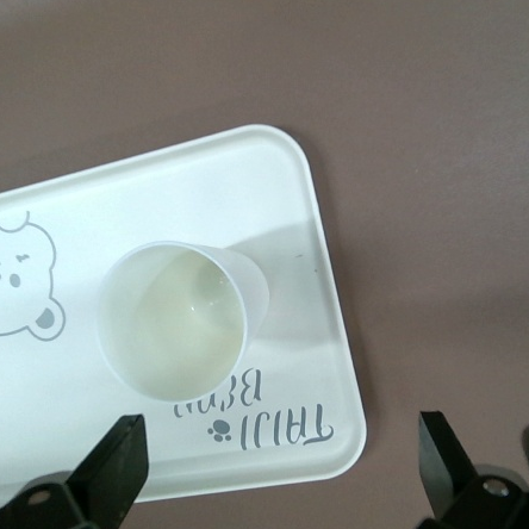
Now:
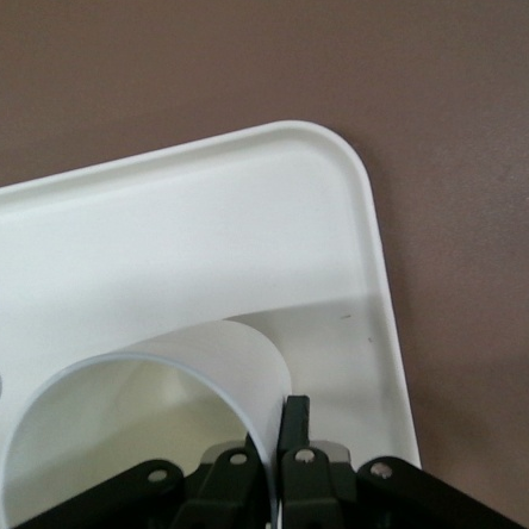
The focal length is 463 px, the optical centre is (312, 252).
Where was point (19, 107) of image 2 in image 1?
[61, 119]
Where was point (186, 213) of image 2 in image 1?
[186, 190]
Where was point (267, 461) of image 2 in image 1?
on the gripper
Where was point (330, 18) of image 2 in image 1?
[279, 48]
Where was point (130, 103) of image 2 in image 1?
[141, 113]
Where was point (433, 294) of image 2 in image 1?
[356, 238]
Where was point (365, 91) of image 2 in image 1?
[305, 100]
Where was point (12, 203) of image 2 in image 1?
[62, 188]
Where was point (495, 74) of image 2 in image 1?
[392, 86]
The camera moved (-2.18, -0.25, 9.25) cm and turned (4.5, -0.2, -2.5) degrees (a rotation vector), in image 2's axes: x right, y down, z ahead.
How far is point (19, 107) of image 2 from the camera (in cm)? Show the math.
Same point in image 1: (61, 119)
Lens distortion: small
Corrected for the turn = (61, 119) rotated by (-4.5, 0.2, 2.5) degrees = (73, 147)
Shift in x = 73 - 19 = 54 px
Pixels from centre = 73 - 312 = -239 px
Depth = (focal length * move right - pixels from centre * move ahead) / shift = (463 * (-2.18) - (-239) * 9.25) / 54 = (-1009.34 - (-2210.75)) / 54 = 1201.41 / 54 = 22.2 cm
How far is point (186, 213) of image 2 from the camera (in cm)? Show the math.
Same point in image 1: (186, 190)
Lens distortion: small
Corrected for the turn = (186, 190) rotated by (-4.5, 0.2, 2.5) degrees = (191, 221)
Shift in y = 221 - 213 = 8 px, too small to triangulate
Estimated depth ~ 20.4 cm
